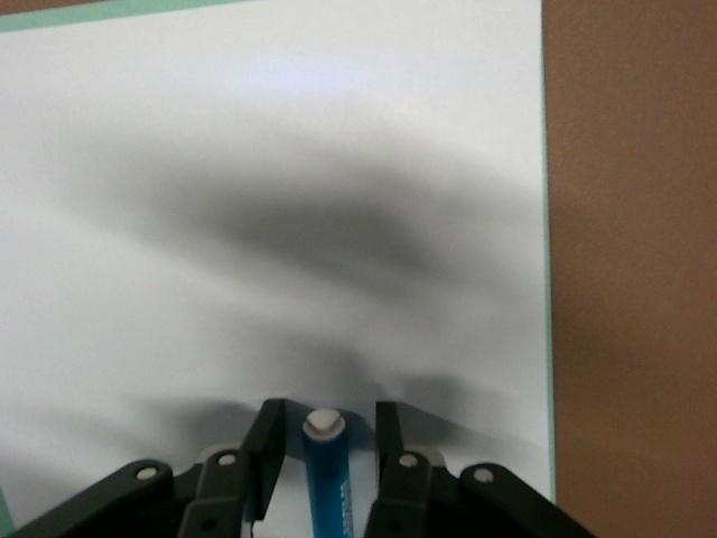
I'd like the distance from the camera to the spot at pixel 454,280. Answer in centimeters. Approximately 14.8 centimeters.
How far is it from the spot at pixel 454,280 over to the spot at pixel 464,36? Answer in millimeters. It's about 77 millimeters.
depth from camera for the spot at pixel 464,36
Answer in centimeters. Somewhere near 13.1 centimeters.
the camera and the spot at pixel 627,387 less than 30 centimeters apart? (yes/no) yes
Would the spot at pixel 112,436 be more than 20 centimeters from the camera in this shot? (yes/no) no
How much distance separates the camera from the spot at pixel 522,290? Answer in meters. Close to 0.150 meters.
